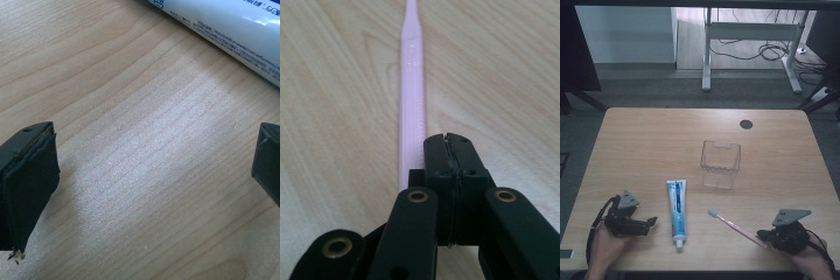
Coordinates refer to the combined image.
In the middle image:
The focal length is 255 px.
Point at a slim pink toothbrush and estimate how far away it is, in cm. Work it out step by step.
Position in the image: (411, 88)
Edge pixels: (400, 95), (424, 95)
Apparent size = 424 − 400 = 24 px
True size ≈ 1.2 cm
Distance from the camera = focal length × true size ÷ apparent size = 255 × 1.2 ÷ 24 = 12.8 cm
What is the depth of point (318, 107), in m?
0.136
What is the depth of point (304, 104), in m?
0.138
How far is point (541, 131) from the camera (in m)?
0.120
